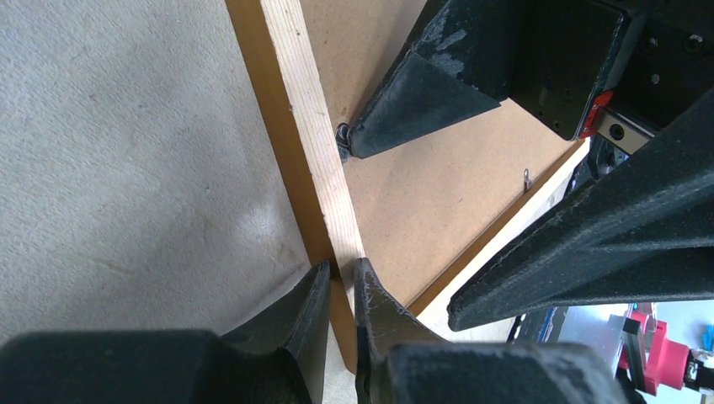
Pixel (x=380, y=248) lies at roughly 17.8 cm from the camera.
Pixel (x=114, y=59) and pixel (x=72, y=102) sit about 1.6 cm from each other.
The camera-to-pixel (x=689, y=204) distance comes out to 7.8 cm.
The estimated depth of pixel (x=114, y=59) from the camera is 10.0 cm.
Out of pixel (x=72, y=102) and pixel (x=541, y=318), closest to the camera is pixel (x=72, y=102).
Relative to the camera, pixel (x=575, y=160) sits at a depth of 35.2 cm.
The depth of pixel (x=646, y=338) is 78.0 cm.
